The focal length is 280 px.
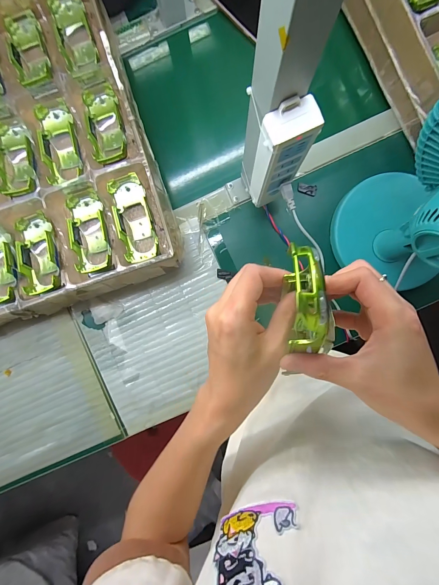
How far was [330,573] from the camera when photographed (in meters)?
0.15

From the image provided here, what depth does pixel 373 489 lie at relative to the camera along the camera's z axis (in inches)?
7.45

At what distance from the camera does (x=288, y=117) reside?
0.26 metres

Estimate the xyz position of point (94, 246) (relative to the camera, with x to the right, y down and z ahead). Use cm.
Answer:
(-20.2, -7.4, 44.3)

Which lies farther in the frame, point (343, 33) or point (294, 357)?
point (343, 33)

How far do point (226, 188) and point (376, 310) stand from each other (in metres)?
0.38

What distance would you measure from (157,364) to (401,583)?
0.41m

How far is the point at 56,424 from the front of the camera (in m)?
0.51

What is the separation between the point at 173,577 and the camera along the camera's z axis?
0.21 metres

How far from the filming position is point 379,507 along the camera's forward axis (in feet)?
0.58

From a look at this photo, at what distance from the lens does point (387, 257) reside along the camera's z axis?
454 mm

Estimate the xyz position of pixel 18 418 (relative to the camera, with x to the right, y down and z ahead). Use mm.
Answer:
(-366, 230, 501)

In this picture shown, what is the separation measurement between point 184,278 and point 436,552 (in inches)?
16.70

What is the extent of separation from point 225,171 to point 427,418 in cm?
46.1

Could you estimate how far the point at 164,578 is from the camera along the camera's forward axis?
20.4cm

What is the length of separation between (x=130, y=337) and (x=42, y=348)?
0.17m

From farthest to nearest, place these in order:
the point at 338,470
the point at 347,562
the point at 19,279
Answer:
the point at 19,279, the point at 338,470, the point at 347,562

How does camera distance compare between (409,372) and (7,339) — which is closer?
(409,372)

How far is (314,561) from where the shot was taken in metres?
0.15

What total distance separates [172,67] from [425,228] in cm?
64.0

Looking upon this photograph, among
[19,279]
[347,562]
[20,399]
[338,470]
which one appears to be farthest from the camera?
[20,399]

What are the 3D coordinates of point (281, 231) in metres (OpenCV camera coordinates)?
(0.109, -0.108, 0.486)

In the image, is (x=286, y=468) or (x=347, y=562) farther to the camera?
(x=286, y=468)
